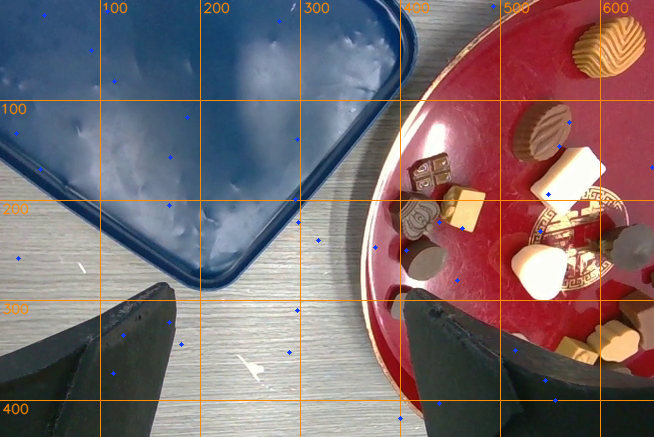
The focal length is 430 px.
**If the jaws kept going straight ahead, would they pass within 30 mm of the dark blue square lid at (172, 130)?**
no

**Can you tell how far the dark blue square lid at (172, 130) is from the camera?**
approximately 229 mm

